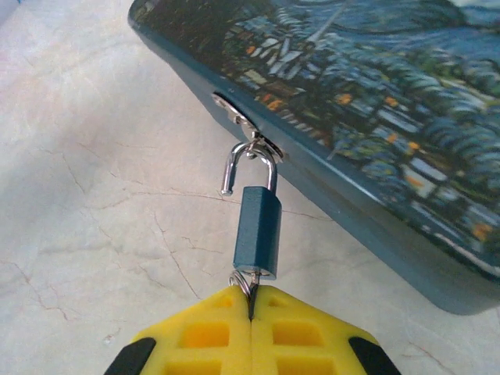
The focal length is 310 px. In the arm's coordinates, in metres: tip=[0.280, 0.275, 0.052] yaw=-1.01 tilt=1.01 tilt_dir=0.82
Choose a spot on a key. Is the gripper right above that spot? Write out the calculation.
Key: at (252, 288)
Going straight down, the gripper lands at: (290, 318)
Offset right in the picture ≈ 0.004 m
Offset up in the picture ≈ 0.004 m
Picture right, in the arm's axes = (cos(yaw), sin(yaw)) = (cos(-1.01), sin(-1.01)) = (0.532, -0.847)
Picture up, in the arm's axes = (-sin(yaw), cos(yaw)) = (0.847, 0.532)
Move = offset right · picture right + offset up · picture up = 0.004 · (0.532, -0.847) + 0.004 · (0.847, 0.532) = (0.006, -0.001) m
New position = tip + move = (0.280, 0.275) + (0.006, -0.001) = (0.286, 0.274) m
Distance to move = √(0.006² + (-0.001)²) = 0.006 m
Lined up (within 0.02 m)? 0.006 < 0.02, so yes
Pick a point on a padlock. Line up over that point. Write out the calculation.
Padlock: at (258, 230)
Going straight down, the gripper lands at: (290, 318)
Offset right in the picture ≈ 0.007 m, after correcting for the viewing angle (in raw pixels, the point is left of the landing spot)
Offset up in the picture ≈ 0.019 m
Picture right, in the arm's axes = (cos(yaw), sin(yaw)) = (cos(-1.01), sin(-1.01)) = (0.532, -0.847)
Picture up, in the arm's axes = (-sin(yaw), cos(yaw)) = (0.847, 0.532)
Move = offset right · picture right + offset up · picture up = 0.007 · (0.532, -0.847) + 0.019 · (0.847, 0.532) = (0.020, 0.004) m
New position = tip + move = (0.280, 0.275) + (0.020, 0.004) = (0.300, 0.279) m
Distance to move = √(0.020² + 0.004²) = 0.02040 m
Lined up before the move (within 0.02 m)? 0.02040 ≥ 0.02, so no
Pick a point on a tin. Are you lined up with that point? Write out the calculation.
Tin: at (375, 117)
Going straight down, the gripper lands at: (290, 318)
Offset right in the picture ≈ 0.043 m
Offset up in the picture ≈ 0.033 m
Picture right, in the arm's axes = (cos(yaw), sin(yaw)) = (cos(-1.01), sin(-1.01)) = (0.532, -0.847)
Picture up, in the arm's axes = (-sin(yaw), cos(yaw)) = (0.847, 0.532)
Move = offset right · picture right + offset up · picture up = 0.043 · (0.532, -0.847) + 0.033 · (0.847, 0.532) = (0.051, -0.019) m
New position = tip + move = (0.280, 0.275) + (0.051, -0.019) = (0.331, 0.256) m
Distance to move = √(0.051² + (-0.019)²) = 0.054 m
Lined up (within 0.02 m)? 0.054 ≥ 0.02, so no
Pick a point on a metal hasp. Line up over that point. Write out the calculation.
Metal hasp: at (250, 137)
Going straight down, the gripper lands at: (290, 318)
Offset right in the picture ≈ 0.005 m, after correcting for the viewing angle (in raw pixels, the point is left of the landing spot)
Offset up in the picture ≈ 0.053 m
Picture right, in the arm's axes = (cos(yaw), sin(yaw)) = (cos(-1.01), sin(-1.01)) = (0.532, -0.847)
Picture up, in the arm's axes = (-sin(yaw), cos(yaw)) = (0.847, 0.532)
Move = offset right · picture right + offset up · picture up = 0.005 · (0.532, -0.847) + 0.053 · (0.847, 0.532) = (0.048, 0.024) m
New position = tip + move = (0.280, 0.275) + (0.048, 0.024) = (0.328, 0.299) m
Distance to move = √(0.048² + 0.024²) = 0.054 m
Lined up before the move (within 0.02 m)? 0.054 ≥ 0.02, so no
